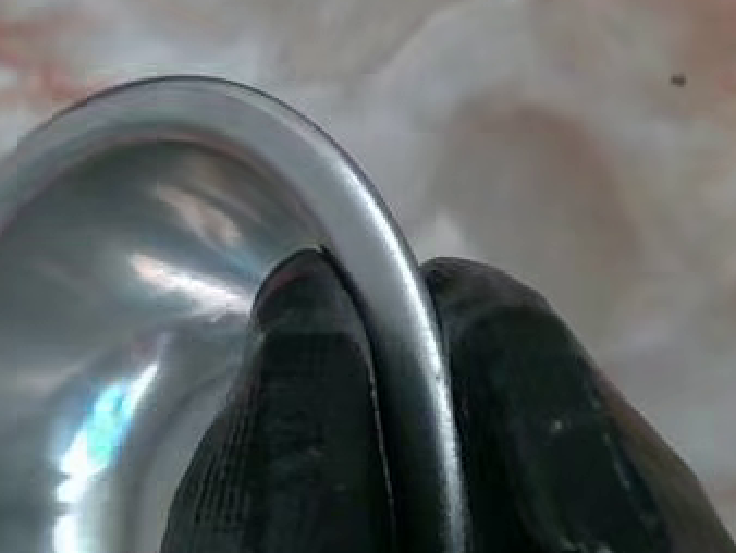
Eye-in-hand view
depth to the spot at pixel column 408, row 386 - 7.7 cm
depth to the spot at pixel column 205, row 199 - 12.8 cm
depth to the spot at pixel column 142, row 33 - 26.5 cm
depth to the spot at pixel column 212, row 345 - 15.0 cm
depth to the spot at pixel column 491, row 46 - 21.8 cm
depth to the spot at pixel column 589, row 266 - 17.5 cm
